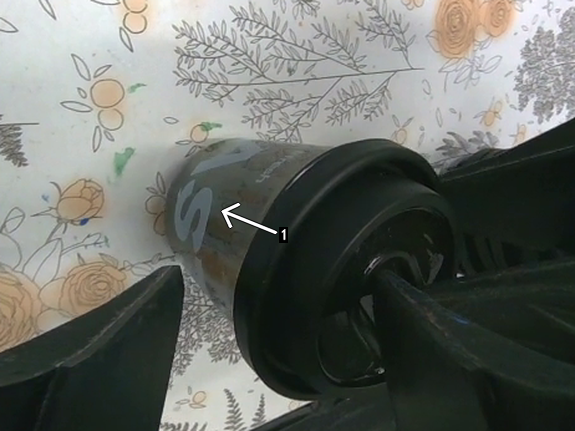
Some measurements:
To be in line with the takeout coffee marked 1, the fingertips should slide 2 cm to the left.
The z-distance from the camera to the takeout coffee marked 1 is 16 cm.
